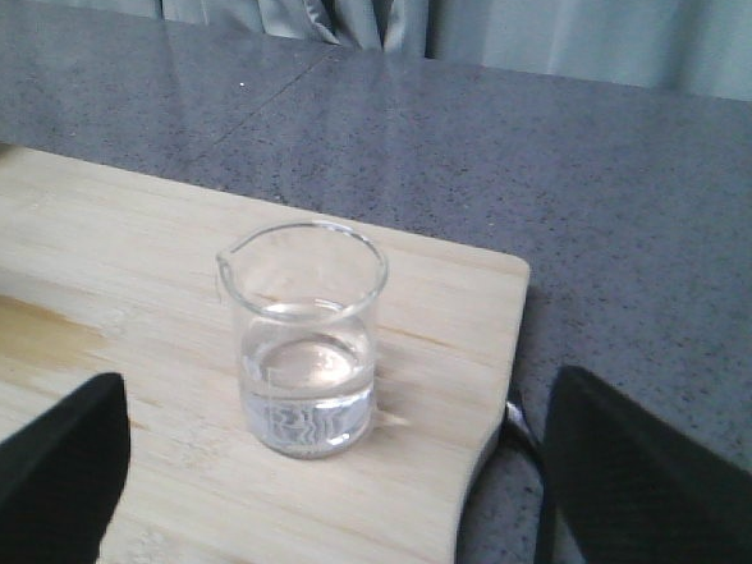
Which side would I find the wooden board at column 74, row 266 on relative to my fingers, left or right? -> Left.
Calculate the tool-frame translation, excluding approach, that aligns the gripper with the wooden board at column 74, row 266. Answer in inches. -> 4.7in left / 1.5in down.
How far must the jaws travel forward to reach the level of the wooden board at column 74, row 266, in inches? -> Roughly 6.3in.
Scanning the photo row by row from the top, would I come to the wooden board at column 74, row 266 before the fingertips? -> Yes.
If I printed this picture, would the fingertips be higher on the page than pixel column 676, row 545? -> Yes.
